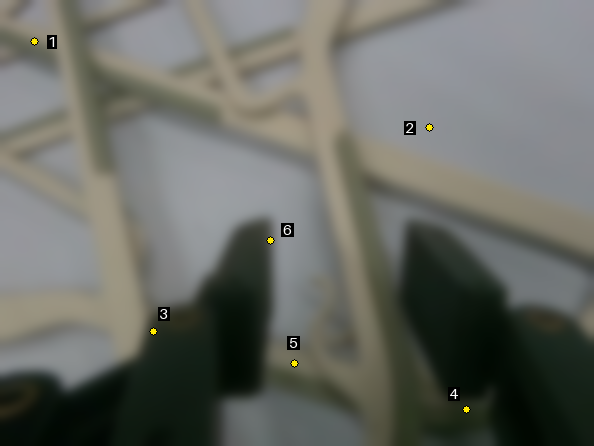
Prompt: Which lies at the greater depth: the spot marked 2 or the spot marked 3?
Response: the spot marked 2

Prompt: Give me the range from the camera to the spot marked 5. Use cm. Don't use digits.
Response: eleven centimetres

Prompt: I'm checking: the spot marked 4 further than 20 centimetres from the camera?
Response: no

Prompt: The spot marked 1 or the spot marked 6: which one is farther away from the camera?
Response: the spot marked 1

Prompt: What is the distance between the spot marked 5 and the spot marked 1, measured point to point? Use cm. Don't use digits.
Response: nineteen centimetres

